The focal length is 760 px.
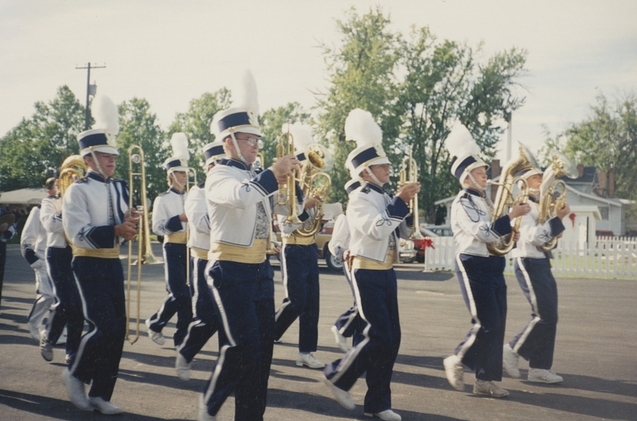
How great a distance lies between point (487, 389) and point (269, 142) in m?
50.8

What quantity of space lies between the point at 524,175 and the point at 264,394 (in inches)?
156

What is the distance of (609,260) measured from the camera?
20.0 meters

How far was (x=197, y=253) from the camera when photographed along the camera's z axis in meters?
7.46

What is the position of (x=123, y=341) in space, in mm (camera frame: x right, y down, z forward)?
(-1569, 1048, 6074)

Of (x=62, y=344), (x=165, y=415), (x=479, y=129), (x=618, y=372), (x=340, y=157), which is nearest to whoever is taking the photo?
(x=165, y=415)

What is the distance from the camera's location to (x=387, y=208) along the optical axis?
19.5 feet

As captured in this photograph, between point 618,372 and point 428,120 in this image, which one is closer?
point 618,372

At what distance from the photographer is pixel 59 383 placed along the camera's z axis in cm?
703

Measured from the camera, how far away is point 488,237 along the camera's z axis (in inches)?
261

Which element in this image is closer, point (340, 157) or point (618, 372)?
point (618, 372)

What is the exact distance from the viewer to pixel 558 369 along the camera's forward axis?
792 cm

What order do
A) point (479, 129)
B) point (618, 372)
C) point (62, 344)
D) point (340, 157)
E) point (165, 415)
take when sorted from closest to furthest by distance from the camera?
point (165, 415) → point (618, 372) → point (62, 344) → point (340, 157) → point (479, 129)

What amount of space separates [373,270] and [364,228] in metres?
0.36

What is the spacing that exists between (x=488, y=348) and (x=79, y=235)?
11.8ft

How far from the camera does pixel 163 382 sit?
7.15m

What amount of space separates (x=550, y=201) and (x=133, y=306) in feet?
26.2

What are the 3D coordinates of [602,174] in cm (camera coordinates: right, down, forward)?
(1878, -237, 5006)

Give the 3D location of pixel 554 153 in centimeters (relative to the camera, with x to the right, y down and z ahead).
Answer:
(242, -58, 775)

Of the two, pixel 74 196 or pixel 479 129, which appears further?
pixel 479 129

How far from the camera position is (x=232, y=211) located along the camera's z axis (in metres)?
5.20

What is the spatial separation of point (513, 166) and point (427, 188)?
4006 centimetres

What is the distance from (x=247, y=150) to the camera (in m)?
5.41
